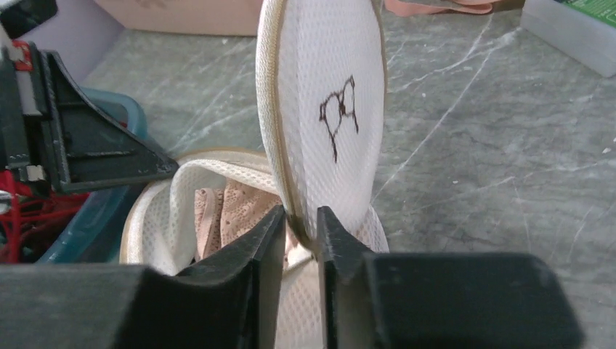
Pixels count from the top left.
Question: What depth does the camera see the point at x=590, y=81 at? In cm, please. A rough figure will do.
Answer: about 28 cm

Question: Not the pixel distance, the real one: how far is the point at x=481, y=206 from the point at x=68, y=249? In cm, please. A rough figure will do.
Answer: about 39 cm

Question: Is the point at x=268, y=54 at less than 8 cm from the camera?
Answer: nope

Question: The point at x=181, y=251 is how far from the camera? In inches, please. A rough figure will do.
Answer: about 10 in

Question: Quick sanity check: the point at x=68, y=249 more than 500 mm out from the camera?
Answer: nope

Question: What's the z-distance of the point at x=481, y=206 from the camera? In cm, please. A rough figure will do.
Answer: about 27 cm

